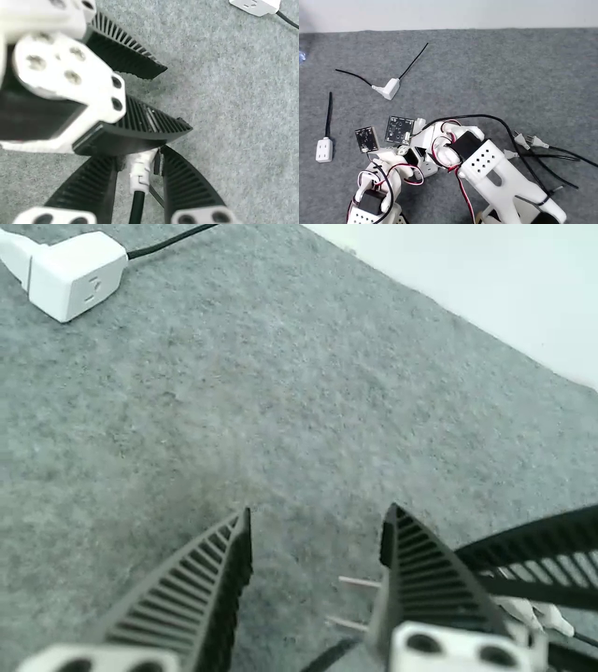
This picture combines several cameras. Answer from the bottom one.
> Could you check which is nearer to the camera, the point at (69, 586) or the point at (340, 271)?
the point at (69, 586)
> How much is the distance from the point at (190, 345) to the white outlet socket near (70, 268)? Give it in metres.
~0.059 metres
> Distance of the point at (157, 558) from the lens? Give it in metres.
~0.165 metres
